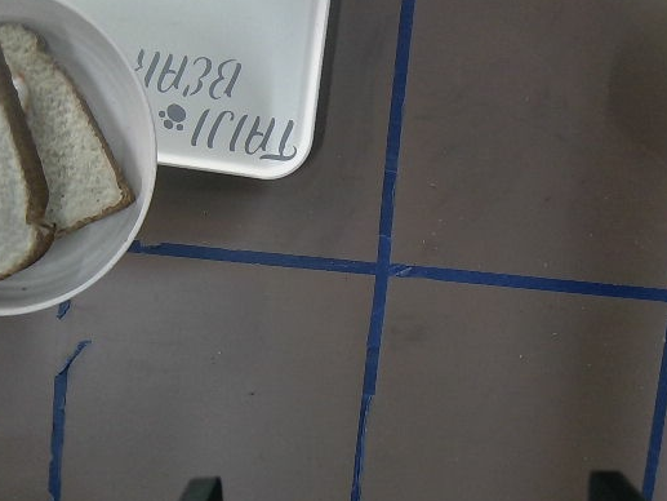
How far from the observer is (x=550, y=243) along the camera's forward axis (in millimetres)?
469

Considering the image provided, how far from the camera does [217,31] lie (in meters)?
0.463

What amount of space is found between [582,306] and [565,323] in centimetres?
1.9

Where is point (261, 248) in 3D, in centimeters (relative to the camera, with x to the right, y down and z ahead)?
(-5.6, -0.1, 47.3)

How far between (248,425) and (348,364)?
95mm

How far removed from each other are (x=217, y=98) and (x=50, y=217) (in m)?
0.175

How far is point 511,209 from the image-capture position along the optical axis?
46.8 cm

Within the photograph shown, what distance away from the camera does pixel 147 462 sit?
48.2cm

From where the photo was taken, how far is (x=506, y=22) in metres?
0.460

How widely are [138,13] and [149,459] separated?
34.5cm

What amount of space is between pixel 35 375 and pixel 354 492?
27.0 centimetres

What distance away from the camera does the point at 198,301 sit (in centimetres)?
47.5

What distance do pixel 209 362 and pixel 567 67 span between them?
361mm

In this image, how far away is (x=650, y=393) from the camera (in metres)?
0.474

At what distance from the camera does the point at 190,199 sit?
47.2cm

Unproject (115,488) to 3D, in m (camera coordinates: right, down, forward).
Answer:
(-0.176, 0.192, 0.484)

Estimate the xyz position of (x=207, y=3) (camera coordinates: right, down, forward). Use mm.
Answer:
(-95, -186, 462)

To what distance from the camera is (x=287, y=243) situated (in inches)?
18.62
